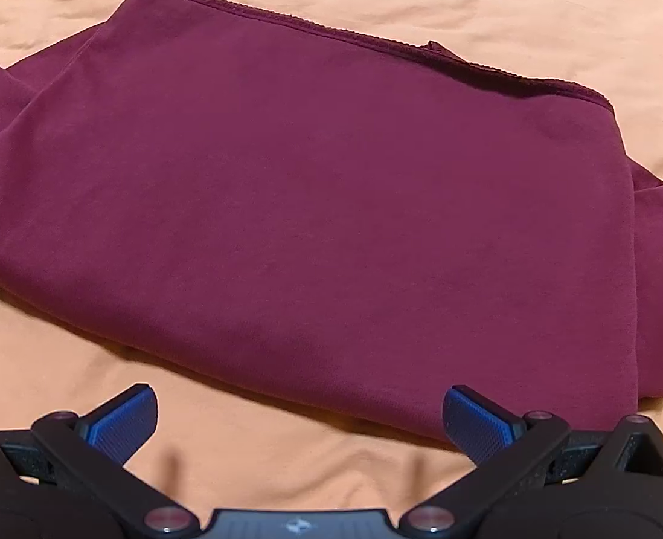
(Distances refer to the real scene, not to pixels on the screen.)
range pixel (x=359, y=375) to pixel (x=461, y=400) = 8 centimeters.
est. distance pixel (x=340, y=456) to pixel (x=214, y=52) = 26 centimeters.
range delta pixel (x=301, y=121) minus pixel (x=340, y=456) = 6 centimeters.
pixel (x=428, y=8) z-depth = 36 centimeters.
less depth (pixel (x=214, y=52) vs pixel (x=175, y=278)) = Pixel (x=175, y=278).
